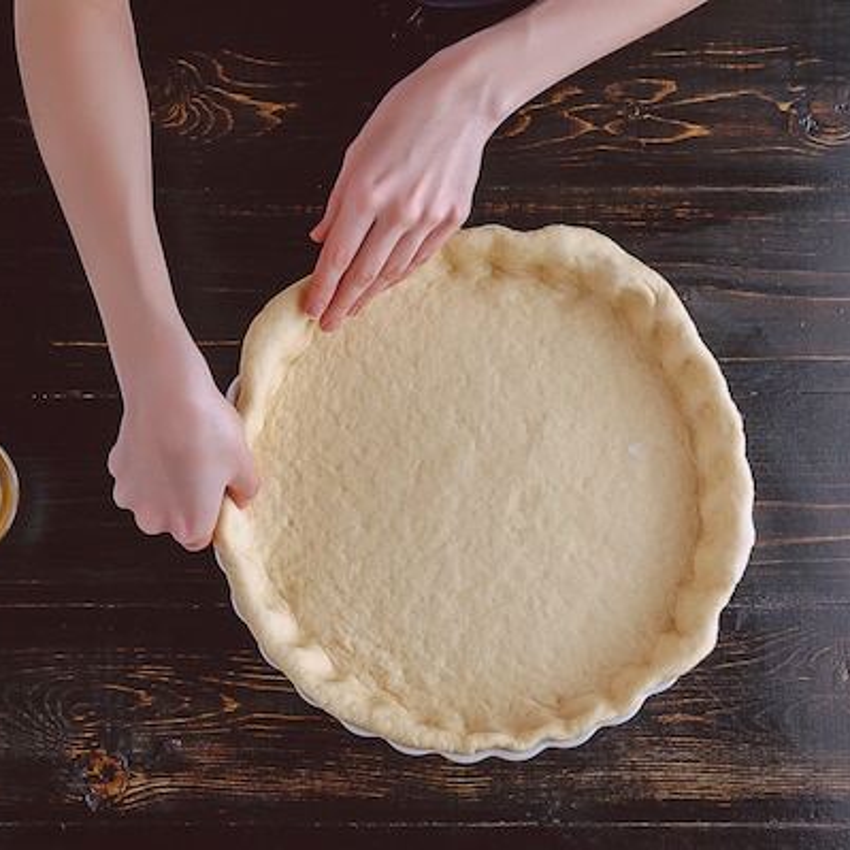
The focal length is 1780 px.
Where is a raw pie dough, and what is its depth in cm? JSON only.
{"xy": [488, 495], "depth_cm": 92.1}
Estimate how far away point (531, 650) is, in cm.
91.5
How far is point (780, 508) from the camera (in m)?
1.007
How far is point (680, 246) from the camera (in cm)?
101.4
